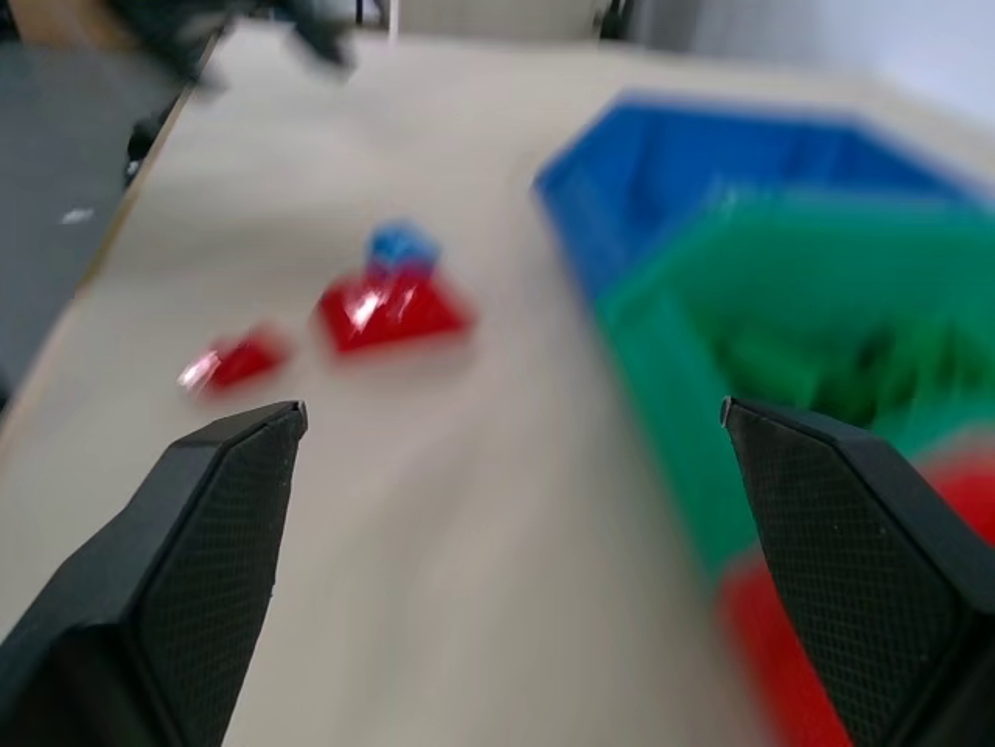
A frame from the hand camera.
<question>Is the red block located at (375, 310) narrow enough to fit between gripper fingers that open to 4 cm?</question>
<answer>Yep</answer>
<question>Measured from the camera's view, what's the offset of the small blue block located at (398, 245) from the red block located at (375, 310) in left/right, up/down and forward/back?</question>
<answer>Right 0.5 cm, up 3.5 cm, forward 3.6 cm</answer>
